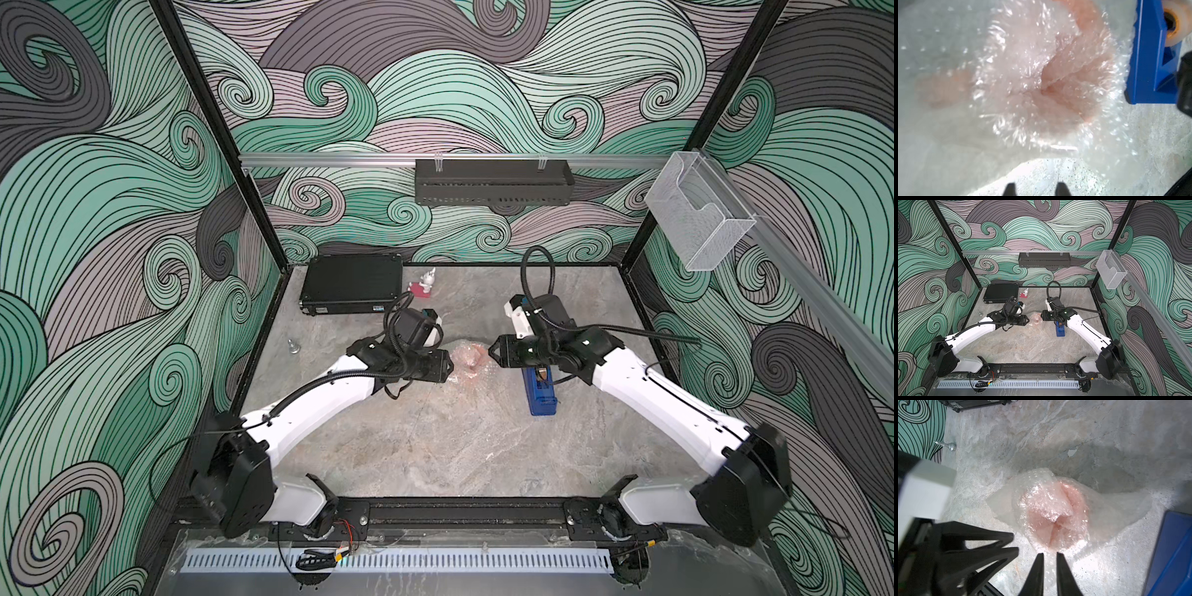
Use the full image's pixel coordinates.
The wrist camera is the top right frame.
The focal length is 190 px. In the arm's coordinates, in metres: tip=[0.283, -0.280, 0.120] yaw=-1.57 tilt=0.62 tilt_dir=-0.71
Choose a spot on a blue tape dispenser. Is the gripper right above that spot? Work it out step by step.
Blue tape dispenser: at (1153, 36)
Spot straight below the gripper: (991, 133)
Error right in the picture ≈ 0.168 m
Error up in the picture ≈ 0.097 m
Picture right, in the arm's axes = (cos(yaw), sin(yaw)) = (cos(-1.57), sin(-1.57)) = (0.001, -1.000)
Picture up, in the arm's axes = (-sin(yaw), cos(yaw)) = (1.000, 0.001)
Move = error right × picture right + error up × picture up = 0.168 × (0.001, -1.000) + 0.097 × (1.000, 0.001) = (0.097, -0.168) m
Goal = tip + move = (0.283, -0.280) + (0.097, -0.168) = (0.380, -0.448) m
Distance to move = √(0.097² + (-0.168)²) = 0.194 m
Lined up (within 0.02 m)? 0.194 ≥ 0.02, so no
